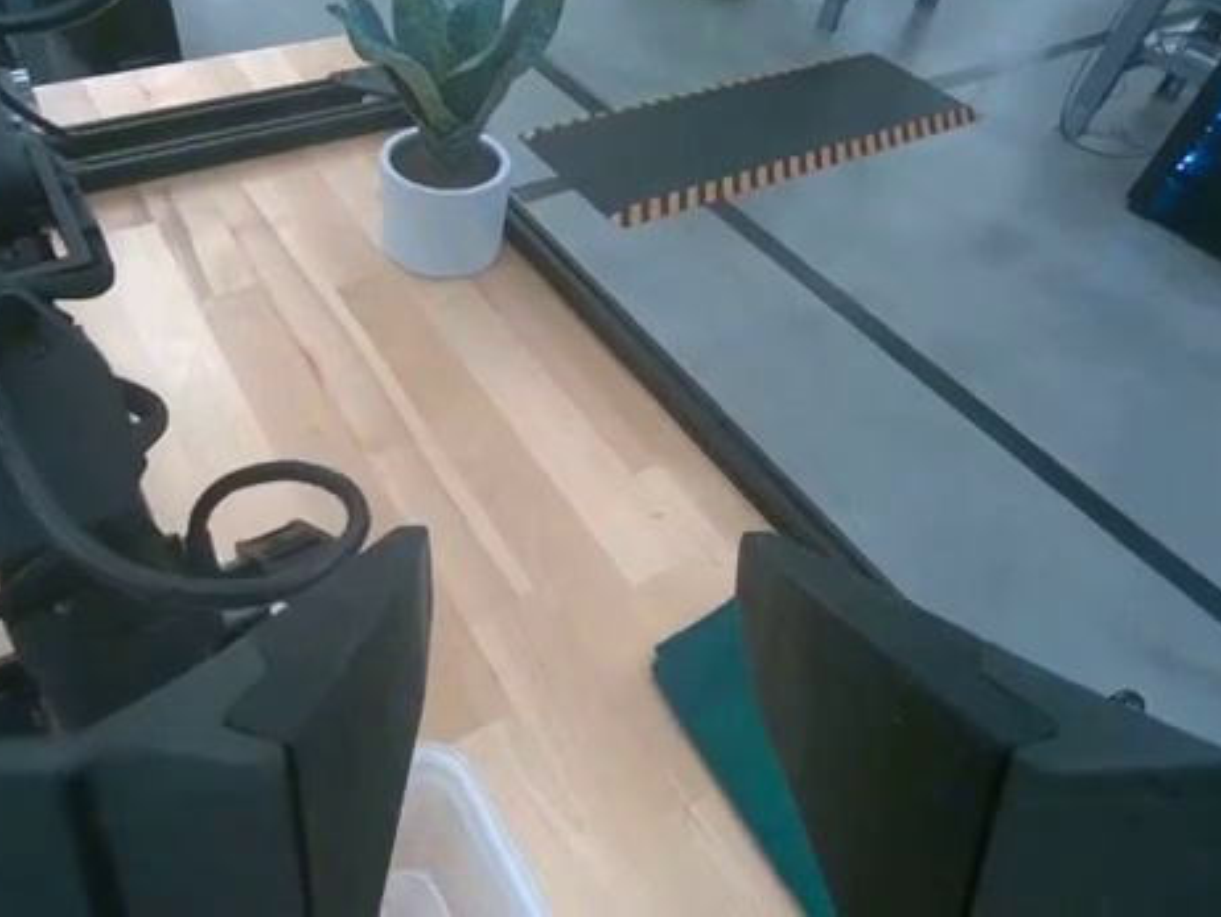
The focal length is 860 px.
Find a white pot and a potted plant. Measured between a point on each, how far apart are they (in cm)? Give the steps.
White pot: pixel (442, 225), depth ≈ 62.1 cm
Potted plant: pixel (453, 54), depth ≈ 54.7 cm
Offset in the image plane ≈ 9.3 cm
Depth offset = 62.1 - 54.7 = 7.4 cm
Total distance = sqrt(offset in the image plane^2 + depth offset^2) = sqrt(9.3^2 + 7.4^2) = 11.9 cm
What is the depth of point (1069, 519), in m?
1.711
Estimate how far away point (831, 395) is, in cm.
190.1
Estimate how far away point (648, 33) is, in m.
3.120
